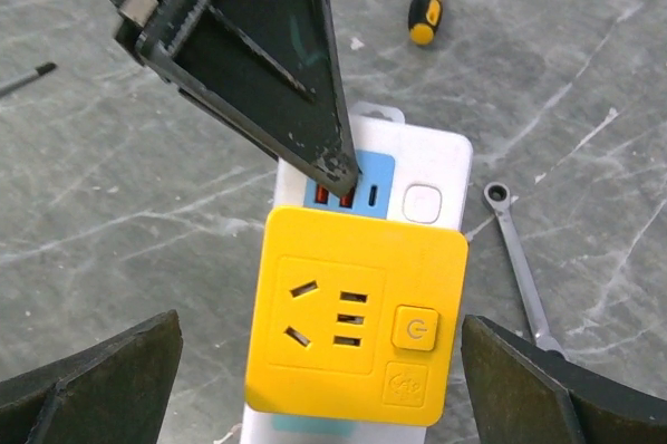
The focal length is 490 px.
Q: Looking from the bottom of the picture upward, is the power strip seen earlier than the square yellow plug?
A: no
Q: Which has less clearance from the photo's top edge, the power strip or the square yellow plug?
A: the power strip
